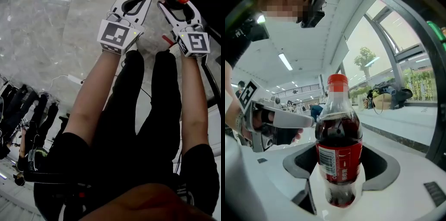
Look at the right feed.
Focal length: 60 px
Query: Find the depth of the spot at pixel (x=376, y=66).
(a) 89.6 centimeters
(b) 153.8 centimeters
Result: a
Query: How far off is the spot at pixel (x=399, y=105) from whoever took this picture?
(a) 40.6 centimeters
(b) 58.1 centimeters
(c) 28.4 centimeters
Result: b
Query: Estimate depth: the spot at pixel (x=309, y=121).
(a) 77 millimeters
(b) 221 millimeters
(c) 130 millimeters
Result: c
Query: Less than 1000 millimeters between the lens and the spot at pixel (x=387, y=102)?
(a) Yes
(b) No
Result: a
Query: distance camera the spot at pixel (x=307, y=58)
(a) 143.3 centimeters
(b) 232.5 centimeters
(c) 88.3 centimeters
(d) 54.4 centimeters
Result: b
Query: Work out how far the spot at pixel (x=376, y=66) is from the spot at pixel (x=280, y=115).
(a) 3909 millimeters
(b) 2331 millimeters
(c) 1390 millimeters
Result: c
